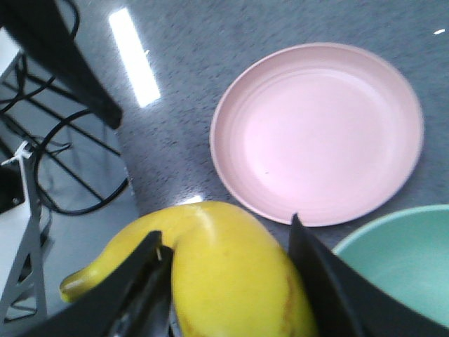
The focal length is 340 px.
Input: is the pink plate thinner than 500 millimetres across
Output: yes
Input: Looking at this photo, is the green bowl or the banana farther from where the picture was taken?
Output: the green bowl
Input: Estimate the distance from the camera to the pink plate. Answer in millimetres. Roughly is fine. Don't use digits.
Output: three hundred fifty-seven millimetres
